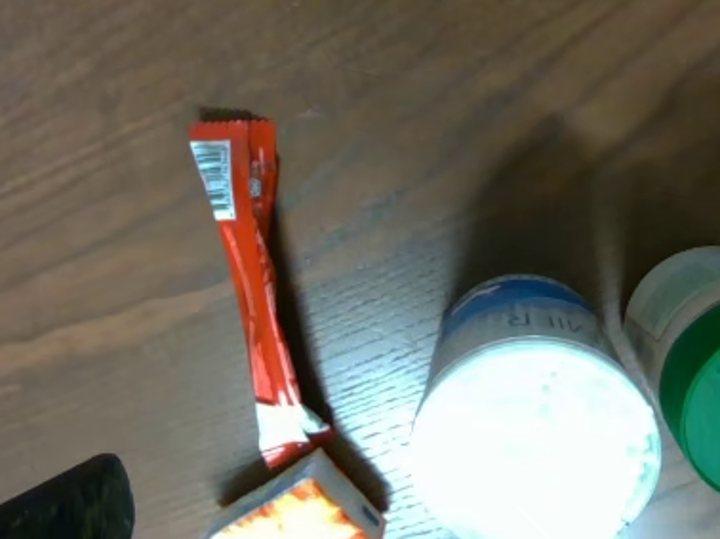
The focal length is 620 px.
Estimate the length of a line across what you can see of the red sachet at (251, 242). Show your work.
Real span ≈ 15.2 cm
Endpoints: (229, 121), (291, 460)
Span in pixels = √((291 − 229)² + (460 − 121)²) = 345 px
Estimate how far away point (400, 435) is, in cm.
29.2
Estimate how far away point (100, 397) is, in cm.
30.0
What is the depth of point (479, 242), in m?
0.262
